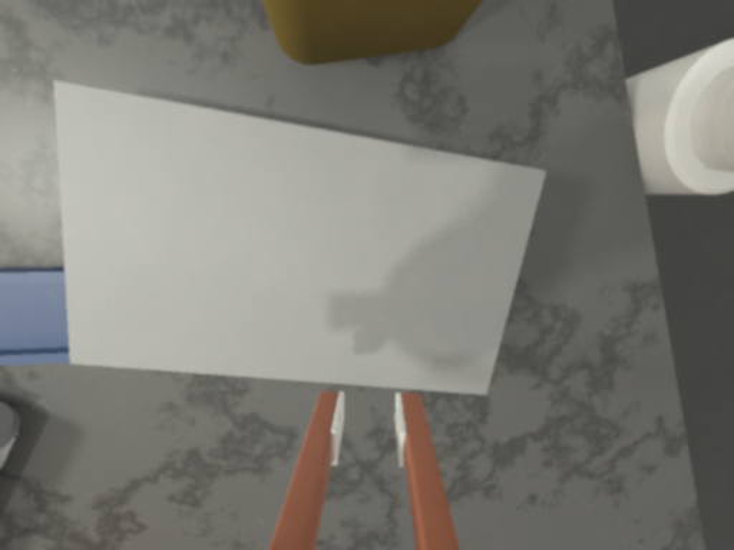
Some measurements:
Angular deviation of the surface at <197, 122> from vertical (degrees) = 90
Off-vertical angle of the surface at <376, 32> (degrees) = 0
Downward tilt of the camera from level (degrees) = 75
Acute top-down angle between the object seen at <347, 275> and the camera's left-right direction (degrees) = 9
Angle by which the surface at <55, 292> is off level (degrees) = 0
